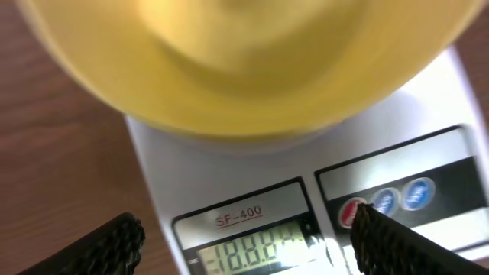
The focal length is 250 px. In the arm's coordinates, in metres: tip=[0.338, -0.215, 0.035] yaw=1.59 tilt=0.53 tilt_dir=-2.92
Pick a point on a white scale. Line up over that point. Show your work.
White scale: pixel (255, 203)
Going straight down, the gripper lands at: (250, 213)
Offset right in the picture ≈ 0.002 m
Offset up in the picture ≈ 0.005 m
Picture right, in the arm's axes = (cos(yaw), sin(yaw)) = (cos(1.59), sin(1.59)) = (-0.019, 1.000)
Picture up, in the arm's axes = (-sin(yaw), cos(yaw)) = (-1.000, -0.019)
Move = offset right × picture right + offset up × picture up = 0.002 × (-0.019, 1.000) + 0.005 × (-1.000, -0.019) = (-0.005, 0.002) m
New position = tip + move = (0.338, -0.215) + (-0.005, 0.002) = (0.333, -0.213) m
Distance to move = √((-0.005)² + 0.002²) = 0.005 m
Lined up before the move (within 0.02 m)? 0.005 < 0.02, so yes
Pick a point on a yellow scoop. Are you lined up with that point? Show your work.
Yellow scoop: pixel (223, 69)
Going straight down, the gripper lands at: (250, 213)
Offset right in the picture ≈ -0.009 m
Offset up in the picture ≈ 0.062 m
Picture right, in the arm's axes = (cos(yaw), sin(yaw)) = (cos(1.59), sin(1.59)) = (-0.019, 1.000)
Picture up, in the arm's axes = (-sin(yaw), cos(yaw)) = (-1.000, -0.019)
Move = offset right × picture right + offset up × picture up = -0.009 × (-0.019, 1.000) + 0.062 × (-1.000, -0.019) = (-0.062, -0.010) m
New position = tip + move = (0.338, -0.215) + (-0.062, -0.010) = (0.276, -0.225) m
Distance to move = √((-0.062)² + (-0.010)²) = 0.063 m
Lined up (within 0.02 m)? 0.063 ≥ 0.02, so no
